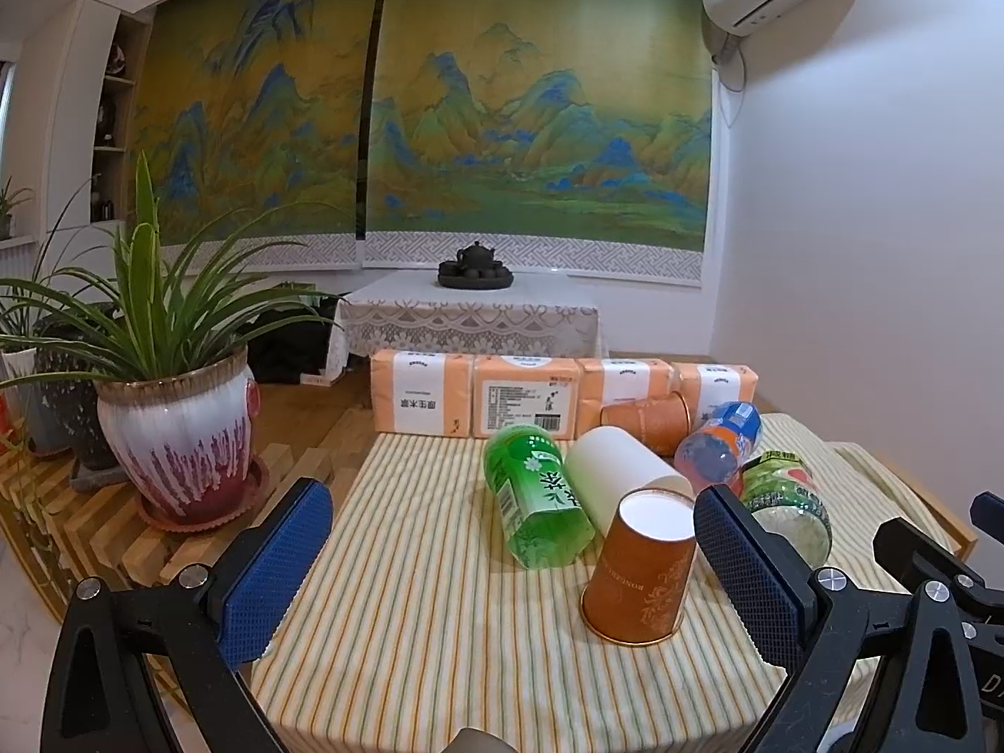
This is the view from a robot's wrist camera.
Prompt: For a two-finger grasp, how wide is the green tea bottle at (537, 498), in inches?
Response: Roughly 2.1 inches.

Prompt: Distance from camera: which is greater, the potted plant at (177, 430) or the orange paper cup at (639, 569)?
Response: The potted plant.

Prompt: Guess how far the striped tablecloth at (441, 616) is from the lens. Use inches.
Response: Roughly 9.5 inches.

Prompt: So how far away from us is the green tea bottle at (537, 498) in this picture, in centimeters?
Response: Roughly 28.4 centimeters.

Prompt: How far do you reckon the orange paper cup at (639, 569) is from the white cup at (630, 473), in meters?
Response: Roughly 0.093 meters.

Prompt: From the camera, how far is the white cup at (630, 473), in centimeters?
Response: Roughly 29.7 centimeters.

